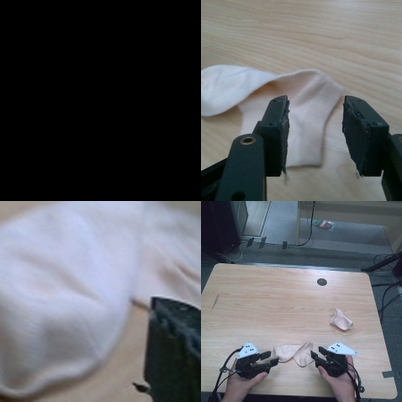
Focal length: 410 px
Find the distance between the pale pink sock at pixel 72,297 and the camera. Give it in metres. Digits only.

0.121

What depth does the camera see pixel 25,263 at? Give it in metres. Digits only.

0.122

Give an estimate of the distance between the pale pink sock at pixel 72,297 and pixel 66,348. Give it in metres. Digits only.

0.015

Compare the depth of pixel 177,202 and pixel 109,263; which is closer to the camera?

pixel 109,263

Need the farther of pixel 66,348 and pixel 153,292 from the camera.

pixel 153,292

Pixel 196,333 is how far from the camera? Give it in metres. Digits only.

0.085

